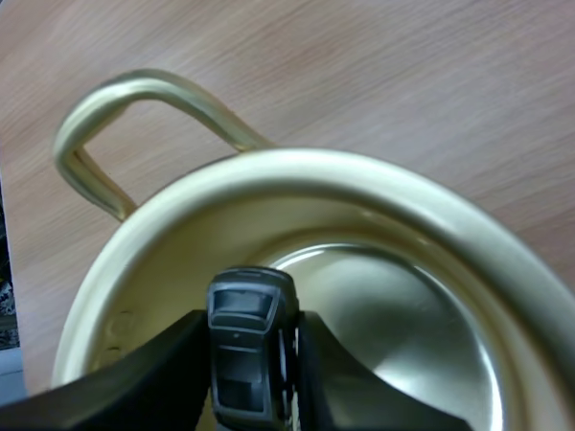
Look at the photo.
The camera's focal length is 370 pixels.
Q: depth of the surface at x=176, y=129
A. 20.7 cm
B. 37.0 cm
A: A.
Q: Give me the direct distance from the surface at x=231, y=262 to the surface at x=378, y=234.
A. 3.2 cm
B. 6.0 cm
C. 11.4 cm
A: B.
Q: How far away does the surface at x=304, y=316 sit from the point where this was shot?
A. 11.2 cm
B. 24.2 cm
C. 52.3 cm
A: A.
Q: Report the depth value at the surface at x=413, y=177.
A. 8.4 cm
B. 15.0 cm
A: A.
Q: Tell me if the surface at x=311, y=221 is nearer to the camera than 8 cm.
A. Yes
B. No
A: B.
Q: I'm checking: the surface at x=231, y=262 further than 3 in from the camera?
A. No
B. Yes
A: B.
